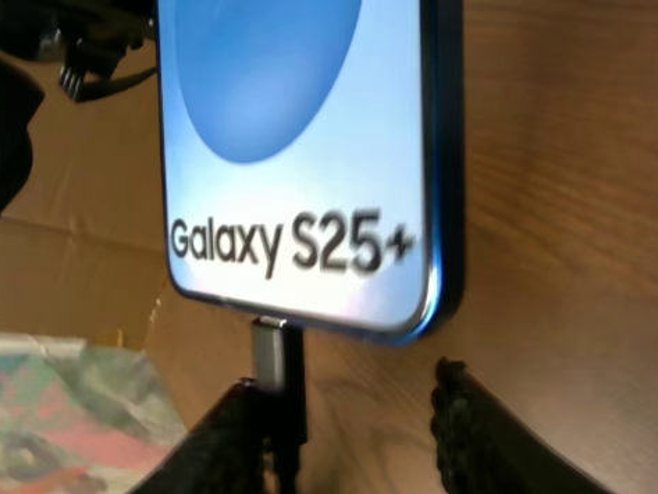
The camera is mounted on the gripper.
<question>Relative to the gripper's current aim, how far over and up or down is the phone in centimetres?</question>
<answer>left by 0.3 and up by 6.5</answer>
